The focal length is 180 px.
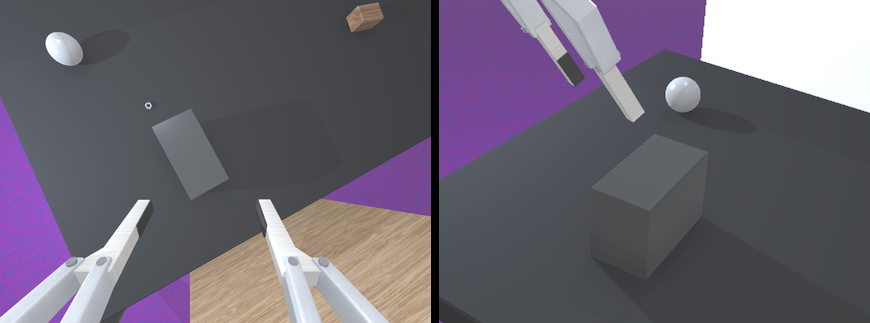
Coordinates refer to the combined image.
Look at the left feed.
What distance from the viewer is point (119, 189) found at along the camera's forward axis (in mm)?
283

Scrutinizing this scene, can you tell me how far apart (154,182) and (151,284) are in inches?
6.20

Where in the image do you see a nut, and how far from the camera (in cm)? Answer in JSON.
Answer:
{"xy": [148, 107], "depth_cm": 29.5}

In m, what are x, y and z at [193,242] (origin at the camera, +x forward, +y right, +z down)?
(0.292, -0.037, 0.132)

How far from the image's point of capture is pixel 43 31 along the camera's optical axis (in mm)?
287

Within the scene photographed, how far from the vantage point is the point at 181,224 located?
0.292 metres

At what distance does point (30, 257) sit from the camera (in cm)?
89.2

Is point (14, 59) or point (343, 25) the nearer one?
point (14, 59)

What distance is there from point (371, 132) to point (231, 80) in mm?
301

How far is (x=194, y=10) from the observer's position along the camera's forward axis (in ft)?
1.076

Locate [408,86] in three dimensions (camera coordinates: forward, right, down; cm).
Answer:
(38.5, 41.7, -16.4)

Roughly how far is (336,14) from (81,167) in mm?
569

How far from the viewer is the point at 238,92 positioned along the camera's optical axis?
327 mm

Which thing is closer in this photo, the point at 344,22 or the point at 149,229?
the point at 149,229

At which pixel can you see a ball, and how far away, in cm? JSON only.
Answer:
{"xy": [64, 48], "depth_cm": 25.3}

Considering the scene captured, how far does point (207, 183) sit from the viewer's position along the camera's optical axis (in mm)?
229

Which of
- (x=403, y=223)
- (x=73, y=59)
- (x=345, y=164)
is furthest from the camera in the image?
(x=403, y=223)

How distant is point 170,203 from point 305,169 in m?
0.251

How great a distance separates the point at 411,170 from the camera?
127.1 cm

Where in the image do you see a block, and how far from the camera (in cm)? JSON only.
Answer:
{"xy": [190, 153], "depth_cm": 23.0}
